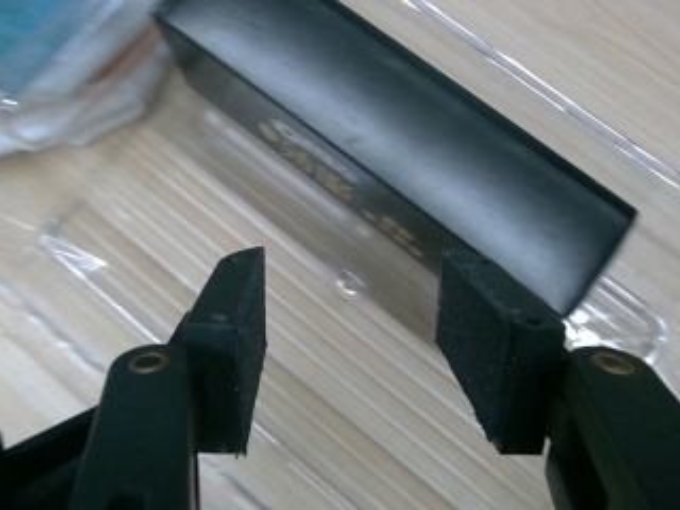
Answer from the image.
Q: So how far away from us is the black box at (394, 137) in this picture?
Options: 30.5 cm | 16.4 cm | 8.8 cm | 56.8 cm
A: 16.4 cm
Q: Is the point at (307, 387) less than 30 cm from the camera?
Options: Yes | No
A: Yes
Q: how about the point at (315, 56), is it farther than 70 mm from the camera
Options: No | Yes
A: Yes
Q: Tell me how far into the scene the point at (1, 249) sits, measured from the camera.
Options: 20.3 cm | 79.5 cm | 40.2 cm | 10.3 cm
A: 20.3 cm
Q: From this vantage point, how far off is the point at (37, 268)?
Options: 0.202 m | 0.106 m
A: 0.202 m
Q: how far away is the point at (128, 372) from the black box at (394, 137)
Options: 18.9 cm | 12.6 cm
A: 12.6 cm
